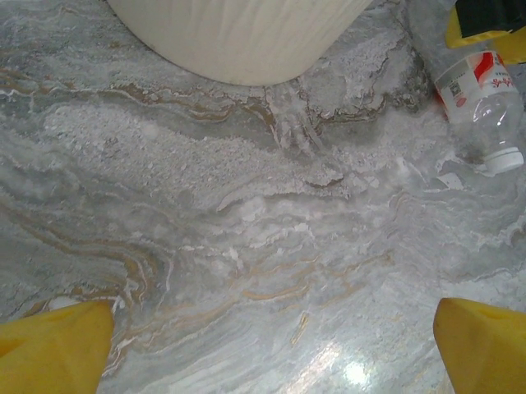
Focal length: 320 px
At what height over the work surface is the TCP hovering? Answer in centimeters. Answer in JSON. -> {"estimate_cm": 12.8}
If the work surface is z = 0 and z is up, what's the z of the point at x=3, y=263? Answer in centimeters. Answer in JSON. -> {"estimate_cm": 0.0}
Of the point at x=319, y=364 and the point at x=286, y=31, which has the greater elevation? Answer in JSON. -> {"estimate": "point at x=286, y=31"}
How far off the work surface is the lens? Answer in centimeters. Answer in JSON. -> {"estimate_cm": 21.9}
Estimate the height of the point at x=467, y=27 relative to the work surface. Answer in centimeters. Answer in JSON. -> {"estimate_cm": 7.7}
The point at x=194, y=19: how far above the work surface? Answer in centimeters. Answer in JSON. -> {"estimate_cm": 5.5}
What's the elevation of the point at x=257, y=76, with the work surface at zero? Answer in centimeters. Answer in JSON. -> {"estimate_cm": 1.6}
